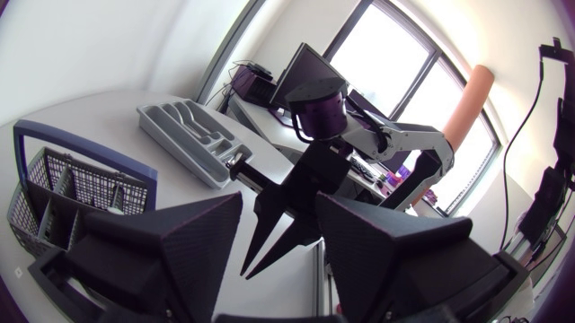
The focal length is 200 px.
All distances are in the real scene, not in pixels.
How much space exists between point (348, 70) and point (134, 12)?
213.5 centimetres

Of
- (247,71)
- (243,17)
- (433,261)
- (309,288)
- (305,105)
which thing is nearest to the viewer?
(433,261)

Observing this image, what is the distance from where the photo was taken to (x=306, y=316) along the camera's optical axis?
0.321 meters

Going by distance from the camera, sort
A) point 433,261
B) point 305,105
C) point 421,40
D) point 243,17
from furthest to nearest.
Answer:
point 421,40 > point 243,17 > point 305,105 > point 433,261

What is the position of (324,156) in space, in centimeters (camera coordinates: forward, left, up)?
(17.2, -3.9, -0.9)

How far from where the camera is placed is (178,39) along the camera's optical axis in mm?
792

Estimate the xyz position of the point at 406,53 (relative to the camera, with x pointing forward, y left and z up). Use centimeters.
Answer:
(191.1, -153.0, 111.9)

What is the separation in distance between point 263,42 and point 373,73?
129.2 cm

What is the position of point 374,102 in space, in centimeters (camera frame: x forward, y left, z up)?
(218.9, -112.6, 51.9)

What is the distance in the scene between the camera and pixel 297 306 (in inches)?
13.25

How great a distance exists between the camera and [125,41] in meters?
0.497

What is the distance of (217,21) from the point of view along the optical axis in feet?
3.241

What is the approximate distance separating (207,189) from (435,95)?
276.9cm

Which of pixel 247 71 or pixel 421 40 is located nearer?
pixel 247 71

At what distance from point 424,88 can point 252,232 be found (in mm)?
2607

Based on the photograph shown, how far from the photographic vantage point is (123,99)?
569 millimetres

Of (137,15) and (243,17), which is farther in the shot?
(243,17)

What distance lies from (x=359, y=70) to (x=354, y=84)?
18.4 cm

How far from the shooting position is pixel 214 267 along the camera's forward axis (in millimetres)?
70

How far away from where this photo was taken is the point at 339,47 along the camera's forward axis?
1.991 metres

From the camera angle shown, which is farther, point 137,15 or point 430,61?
point 430,61

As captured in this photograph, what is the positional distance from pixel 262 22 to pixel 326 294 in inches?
79.01

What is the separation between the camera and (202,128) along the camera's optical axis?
693 mm
